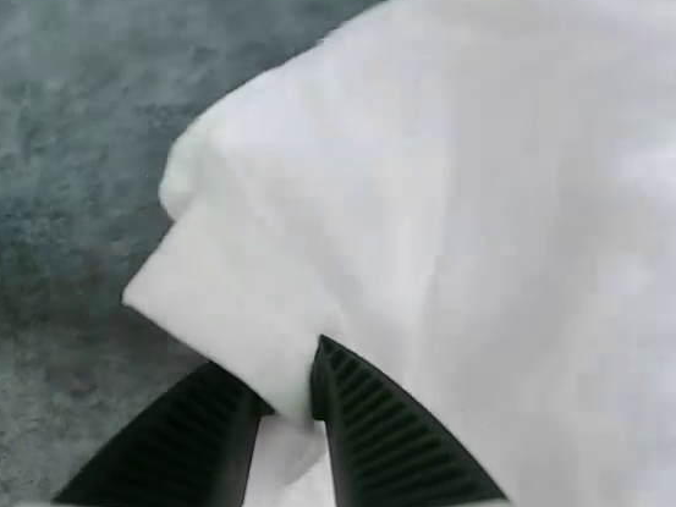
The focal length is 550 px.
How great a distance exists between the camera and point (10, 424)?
0.183 meters

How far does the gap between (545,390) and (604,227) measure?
0.181 ft

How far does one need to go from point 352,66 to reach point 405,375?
0.092 m

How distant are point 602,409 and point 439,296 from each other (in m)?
0.070

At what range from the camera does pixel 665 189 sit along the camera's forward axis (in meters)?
0.166

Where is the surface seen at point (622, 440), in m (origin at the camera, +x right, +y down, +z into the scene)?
(0.096, 0.063, 0.186)

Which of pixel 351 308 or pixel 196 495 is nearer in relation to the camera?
pixel 196 495

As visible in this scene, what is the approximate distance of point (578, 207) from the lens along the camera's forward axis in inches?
6.37

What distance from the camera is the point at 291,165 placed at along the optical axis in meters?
0.146

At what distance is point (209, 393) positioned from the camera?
10.6cm

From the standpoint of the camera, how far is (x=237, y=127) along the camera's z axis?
14.3 cm

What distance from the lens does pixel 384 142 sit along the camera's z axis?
0.149m

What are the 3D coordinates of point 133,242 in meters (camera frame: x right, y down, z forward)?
(-0.061, -0.003, 0.164)

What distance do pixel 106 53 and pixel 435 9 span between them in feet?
0.283

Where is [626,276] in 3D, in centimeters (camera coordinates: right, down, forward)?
(8.8, 0.7, 16.8)

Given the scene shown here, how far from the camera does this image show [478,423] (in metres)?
0.179

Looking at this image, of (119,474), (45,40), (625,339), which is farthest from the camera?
(625,339)

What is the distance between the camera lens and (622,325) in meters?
0.173

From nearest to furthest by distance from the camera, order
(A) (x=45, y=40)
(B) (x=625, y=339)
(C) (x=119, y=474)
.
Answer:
1. (C) (x=119, y=474)
2. (A) (x=45, y=40)
3. (B) (x=625, y=339)

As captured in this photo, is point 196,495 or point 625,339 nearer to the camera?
point 196,495

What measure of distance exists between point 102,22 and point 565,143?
0.130 metres

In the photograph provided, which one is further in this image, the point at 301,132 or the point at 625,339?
the point at 625,339

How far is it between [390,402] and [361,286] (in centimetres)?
5.6
